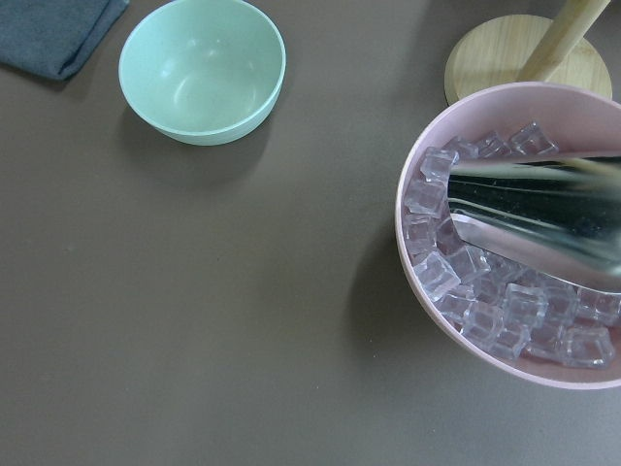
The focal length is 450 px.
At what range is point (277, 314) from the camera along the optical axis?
1.169 ft

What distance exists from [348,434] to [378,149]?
23.4cm

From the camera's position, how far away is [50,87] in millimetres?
420

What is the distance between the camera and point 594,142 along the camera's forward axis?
0.328m

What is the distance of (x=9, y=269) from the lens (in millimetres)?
369

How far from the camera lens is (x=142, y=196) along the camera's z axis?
38.7 centimetres

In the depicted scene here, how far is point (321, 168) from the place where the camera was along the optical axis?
393mm

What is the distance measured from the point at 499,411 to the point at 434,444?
2.17 inches

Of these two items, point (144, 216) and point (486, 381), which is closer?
point (486, 381)

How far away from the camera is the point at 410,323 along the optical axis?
0.354m

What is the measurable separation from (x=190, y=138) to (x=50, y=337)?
0.628ft

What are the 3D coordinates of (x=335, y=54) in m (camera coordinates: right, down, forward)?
(0.022, -0.168, 0.428)

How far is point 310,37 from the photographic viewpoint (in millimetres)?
434

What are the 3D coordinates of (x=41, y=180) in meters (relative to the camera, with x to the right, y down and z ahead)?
(-0.237, -0.045, 0.392)

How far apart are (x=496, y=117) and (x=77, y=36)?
382mm

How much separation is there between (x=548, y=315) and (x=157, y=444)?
291 mm

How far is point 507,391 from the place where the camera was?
0.339 metres

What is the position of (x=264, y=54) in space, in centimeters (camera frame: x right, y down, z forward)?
(-4.1, -15.3, 38.9)

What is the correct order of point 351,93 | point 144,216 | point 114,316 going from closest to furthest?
point 114,316
point 144,216
point 351,93

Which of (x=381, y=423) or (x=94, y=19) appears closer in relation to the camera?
(x=381, y=423)

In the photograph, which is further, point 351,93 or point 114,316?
point 351,93

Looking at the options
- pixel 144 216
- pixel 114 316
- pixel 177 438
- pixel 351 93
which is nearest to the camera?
pixel 177 438

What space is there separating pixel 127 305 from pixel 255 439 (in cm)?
14.5
